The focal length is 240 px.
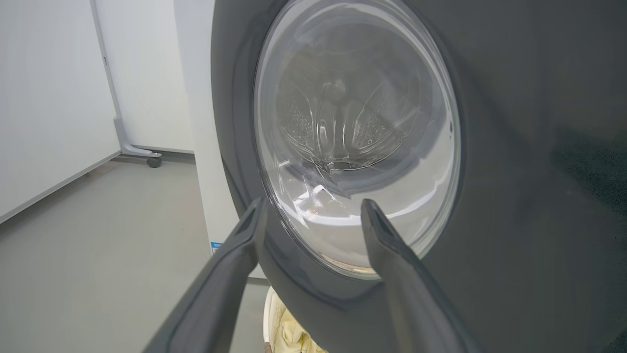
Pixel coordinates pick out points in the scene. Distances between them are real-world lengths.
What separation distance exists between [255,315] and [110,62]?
40.44 inches

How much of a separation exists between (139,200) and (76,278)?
339 mm

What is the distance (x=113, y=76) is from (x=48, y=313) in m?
0.816

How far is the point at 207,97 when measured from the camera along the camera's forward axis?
394mm

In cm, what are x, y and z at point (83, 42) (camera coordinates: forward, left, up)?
(80.8, 80.5, 45.5)

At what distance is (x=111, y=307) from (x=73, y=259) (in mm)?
224

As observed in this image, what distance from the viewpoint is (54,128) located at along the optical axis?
30.02 inches

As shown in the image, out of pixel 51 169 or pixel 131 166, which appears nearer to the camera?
pixel 51 169

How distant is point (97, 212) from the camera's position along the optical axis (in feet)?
2.633

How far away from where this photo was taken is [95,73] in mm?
874

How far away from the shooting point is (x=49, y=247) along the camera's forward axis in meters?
0.652

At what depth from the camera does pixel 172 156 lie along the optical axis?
1.149 metres

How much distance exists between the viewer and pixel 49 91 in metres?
0.726

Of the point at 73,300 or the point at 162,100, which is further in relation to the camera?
the point at 162,100

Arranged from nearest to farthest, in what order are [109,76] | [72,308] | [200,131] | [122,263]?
[200,131] < [72,308] < [122,263] < [109,76]

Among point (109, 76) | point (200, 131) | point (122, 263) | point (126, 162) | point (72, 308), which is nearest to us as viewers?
point (200, 131)

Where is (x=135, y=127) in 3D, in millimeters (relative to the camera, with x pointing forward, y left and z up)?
(1009, 750, 187)

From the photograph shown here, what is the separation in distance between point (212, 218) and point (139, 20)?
790mm

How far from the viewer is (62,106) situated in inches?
30.63

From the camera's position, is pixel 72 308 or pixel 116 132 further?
pixel 116 132

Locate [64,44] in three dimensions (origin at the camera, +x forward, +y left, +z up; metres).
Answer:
(0.749, 0.815, 0.419)

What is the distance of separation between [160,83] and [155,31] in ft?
0.597

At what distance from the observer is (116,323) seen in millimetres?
505
